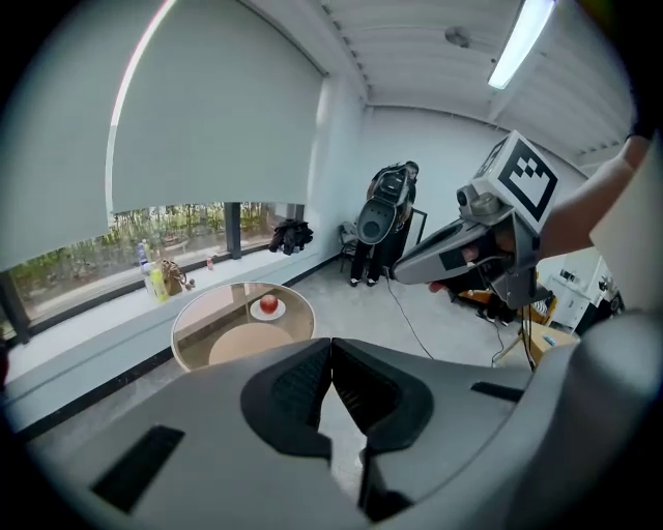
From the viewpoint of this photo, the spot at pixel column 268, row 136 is 111.7 centimetres away.
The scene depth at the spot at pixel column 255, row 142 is 103.6 centimetres.
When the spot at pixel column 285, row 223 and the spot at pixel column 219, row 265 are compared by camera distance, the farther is the spot at pixel column 285, row 223.
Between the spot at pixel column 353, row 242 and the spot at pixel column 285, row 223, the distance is 112.3 centimetres.
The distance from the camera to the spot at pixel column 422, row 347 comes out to 116.3 centimetres.
